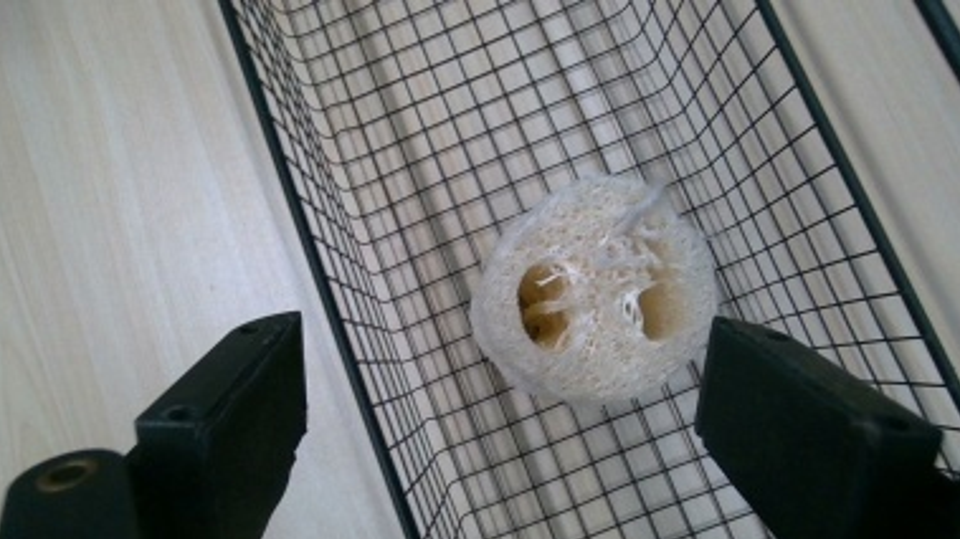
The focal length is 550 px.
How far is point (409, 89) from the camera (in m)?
0.24
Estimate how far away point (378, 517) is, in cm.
22.7
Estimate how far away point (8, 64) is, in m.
0.27
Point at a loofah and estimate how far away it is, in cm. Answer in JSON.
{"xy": [596, 304], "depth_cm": 14.8}
